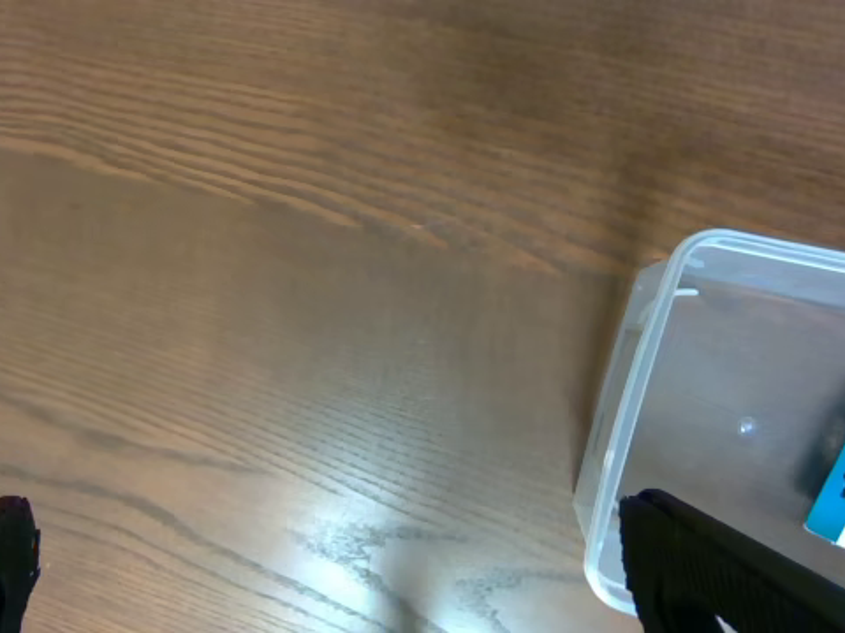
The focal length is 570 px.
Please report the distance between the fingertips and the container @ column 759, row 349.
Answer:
35.4 cm
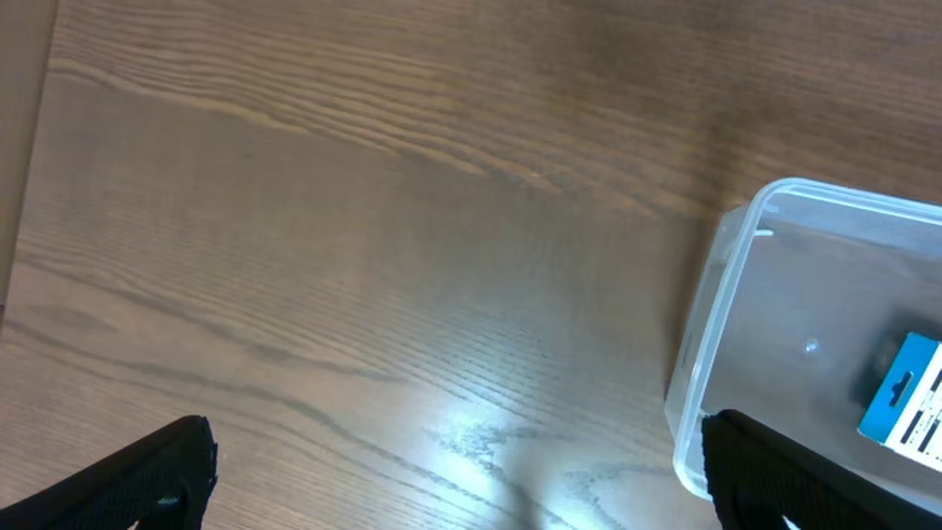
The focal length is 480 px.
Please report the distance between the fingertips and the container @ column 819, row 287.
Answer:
35.2 cm
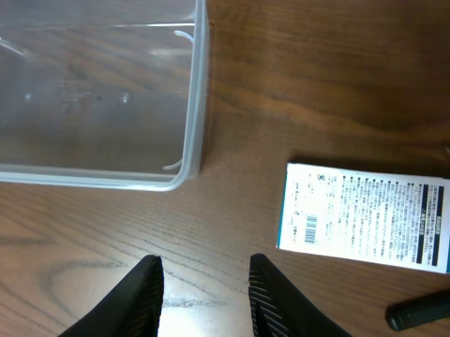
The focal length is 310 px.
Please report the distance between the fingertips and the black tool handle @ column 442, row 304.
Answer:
26.4 cm
